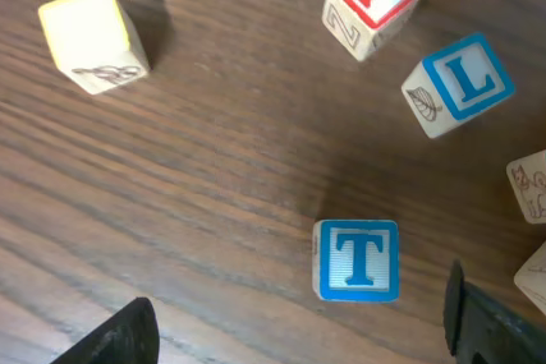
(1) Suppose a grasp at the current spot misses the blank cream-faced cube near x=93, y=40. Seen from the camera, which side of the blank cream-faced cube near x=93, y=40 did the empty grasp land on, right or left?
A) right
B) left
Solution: A) right
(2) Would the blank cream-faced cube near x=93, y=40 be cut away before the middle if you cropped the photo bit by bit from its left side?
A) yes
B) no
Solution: A) yes
